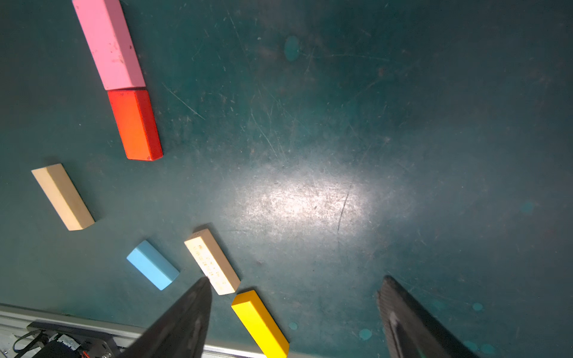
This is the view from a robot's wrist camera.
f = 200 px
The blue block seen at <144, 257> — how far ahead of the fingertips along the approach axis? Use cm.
11.3 cm
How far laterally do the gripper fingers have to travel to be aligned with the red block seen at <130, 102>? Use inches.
left: 5.5 in
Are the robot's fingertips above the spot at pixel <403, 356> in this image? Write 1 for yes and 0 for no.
1
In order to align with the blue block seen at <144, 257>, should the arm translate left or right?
left
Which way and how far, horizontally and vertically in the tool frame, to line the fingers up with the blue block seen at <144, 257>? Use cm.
left: 17.8 cm and down: 10.4 cm
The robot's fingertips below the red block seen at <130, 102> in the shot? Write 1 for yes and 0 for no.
1
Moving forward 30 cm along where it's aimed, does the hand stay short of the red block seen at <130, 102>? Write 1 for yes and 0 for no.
0
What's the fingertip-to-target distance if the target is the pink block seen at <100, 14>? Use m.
0.228 m
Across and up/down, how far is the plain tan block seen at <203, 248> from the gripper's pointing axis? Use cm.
left: 9.4 cm and down: 7.4 cm
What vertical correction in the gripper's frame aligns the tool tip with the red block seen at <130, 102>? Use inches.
up: 2.5 in
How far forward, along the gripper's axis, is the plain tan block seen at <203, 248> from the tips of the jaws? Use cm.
9.9 cm
